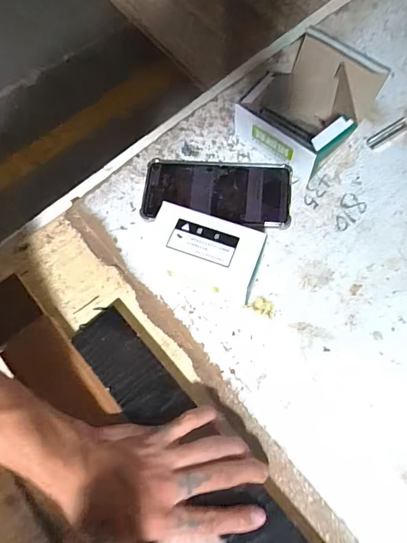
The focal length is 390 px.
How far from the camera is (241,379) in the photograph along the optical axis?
375mm

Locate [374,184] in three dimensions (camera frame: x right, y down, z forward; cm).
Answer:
(19.6, -9.9, 44.7)

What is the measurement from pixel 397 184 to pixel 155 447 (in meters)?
0.380

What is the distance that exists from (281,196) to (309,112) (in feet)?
0.446

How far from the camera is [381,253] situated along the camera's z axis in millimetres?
415

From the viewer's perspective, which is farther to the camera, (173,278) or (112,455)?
(173,278)

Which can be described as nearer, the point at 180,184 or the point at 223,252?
the point at 223,252

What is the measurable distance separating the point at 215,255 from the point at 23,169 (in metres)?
1.367

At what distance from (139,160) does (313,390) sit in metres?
0.324

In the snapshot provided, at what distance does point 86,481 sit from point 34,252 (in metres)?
0.251

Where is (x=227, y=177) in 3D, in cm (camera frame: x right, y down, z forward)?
(2.8, -10.8, 45.4)

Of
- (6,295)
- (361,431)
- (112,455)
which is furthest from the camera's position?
(6,295)

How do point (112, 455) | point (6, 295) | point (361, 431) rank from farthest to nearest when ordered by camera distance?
1. point (6, 295)
2. point (361, 431)
3. point (112, 455)

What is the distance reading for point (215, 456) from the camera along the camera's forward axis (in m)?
0.317

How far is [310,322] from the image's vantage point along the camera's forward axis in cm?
39.1

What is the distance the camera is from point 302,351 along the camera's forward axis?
38.2cm

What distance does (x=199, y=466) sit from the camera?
314mm

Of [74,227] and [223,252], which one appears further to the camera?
[74,227]

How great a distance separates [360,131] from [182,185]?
22.4 cm

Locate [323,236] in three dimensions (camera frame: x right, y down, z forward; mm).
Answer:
(131, -38, 427)

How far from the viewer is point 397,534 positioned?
31.9cm

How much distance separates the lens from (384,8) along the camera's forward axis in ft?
1.804

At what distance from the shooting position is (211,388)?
14.78 inches
